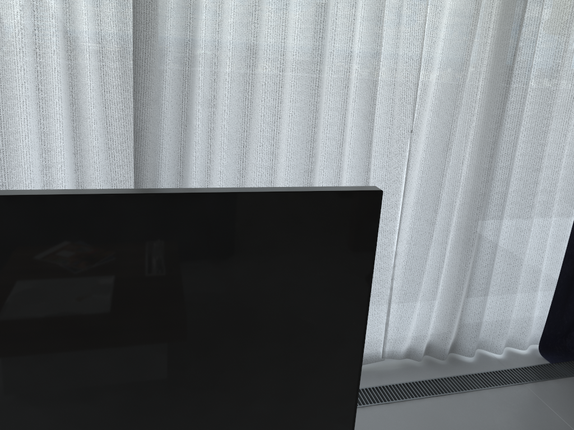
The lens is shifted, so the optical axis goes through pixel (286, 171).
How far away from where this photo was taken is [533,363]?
96.7 inches

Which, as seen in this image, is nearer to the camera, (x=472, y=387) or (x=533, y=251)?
(x=472, y=387)

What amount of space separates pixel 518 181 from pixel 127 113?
1.76m

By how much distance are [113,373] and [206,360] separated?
0.10m

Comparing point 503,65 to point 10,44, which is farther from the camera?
point 503,65

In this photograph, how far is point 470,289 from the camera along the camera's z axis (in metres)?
2.39

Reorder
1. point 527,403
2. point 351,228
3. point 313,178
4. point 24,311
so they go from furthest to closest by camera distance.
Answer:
point 527,403 → point 313,178 → point 351,228 → point 24,311

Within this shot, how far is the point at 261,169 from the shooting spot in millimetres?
1950

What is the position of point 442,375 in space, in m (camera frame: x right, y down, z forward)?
(0.73, 0.96, 2.31)

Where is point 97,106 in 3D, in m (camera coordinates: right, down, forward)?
(-0.67, -0.23, 1.76)

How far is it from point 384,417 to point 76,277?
187 cm

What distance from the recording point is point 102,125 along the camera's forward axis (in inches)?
69.4

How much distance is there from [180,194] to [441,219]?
192 cm

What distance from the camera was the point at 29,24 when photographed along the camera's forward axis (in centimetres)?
162

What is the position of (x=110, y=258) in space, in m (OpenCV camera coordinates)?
(-0.18, 0.09, 0.51)

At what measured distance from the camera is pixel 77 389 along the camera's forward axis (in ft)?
1.75

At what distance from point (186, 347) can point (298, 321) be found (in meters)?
0.13

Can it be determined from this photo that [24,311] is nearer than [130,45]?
Yes

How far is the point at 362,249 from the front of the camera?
586mm

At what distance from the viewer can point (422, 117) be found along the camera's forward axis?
6.75ft

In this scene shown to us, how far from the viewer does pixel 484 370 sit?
2.37 meters

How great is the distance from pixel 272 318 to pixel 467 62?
170 cm

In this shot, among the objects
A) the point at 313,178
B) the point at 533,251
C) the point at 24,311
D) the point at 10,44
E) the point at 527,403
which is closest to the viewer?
the point at 24,311
